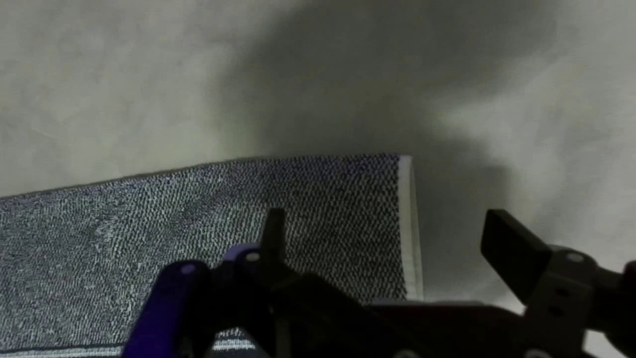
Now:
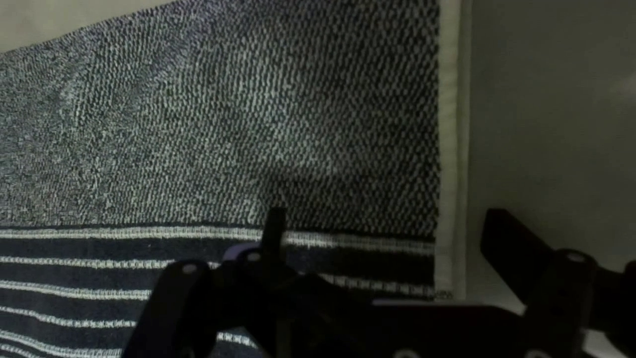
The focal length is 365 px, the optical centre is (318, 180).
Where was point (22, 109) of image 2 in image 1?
[53, 241]
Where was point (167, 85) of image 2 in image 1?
[202, 232]
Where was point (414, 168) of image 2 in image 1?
[387, 293]
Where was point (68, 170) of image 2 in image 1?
[100, 295]
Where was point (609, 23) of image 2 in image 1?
[492, 201]
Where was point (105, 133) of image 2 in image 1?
[140, 264]
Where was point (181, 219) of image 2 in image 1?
hidden
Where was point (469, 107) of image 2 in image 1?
[418, 248]
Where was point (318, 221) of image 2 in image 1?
hidden
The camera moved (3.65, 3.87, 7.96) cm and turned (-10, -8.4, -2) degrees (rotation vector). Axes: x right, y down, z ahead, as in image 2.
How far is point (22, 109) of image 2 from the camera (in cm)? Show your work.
Same point in image 1: (53, 241)
Lens distortion: small
Without the rotation = (53, 241) rotated by (10, 8.4, 2) degrees = (129, 167)
Shift in x = 129 - 22 = 107 px
Pixels from centre = 129 - 318 = -189 px
Depth = (focal length * move right - pixels from centre * move ahead) / shift = (365 * 3.65 - (-189) * 7.96) / 107 = (1332.25 - (-1504.44)) / 107 = 2836.69 / 107 = 26.5 cm
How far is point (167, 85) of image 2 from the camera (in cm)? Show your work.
Same point in image 1: (202, 232)
Lens distortion: small
Without the rotation = (202, 232) rotated by (10, 8.4, 2) degrees = (259, 164)
Shift in x = 259 - 167 = 92 px
Pixels from centre = 259 - 318 = -59 px
Depth = (focal length * move right - pixels from centre * move ahead) / shift = (365 * 3.65 - (-59) * 7.96) / 92 = (1332.25 - (-469.64)) / 92 = 1801.89 / 92 = 19.6 cm
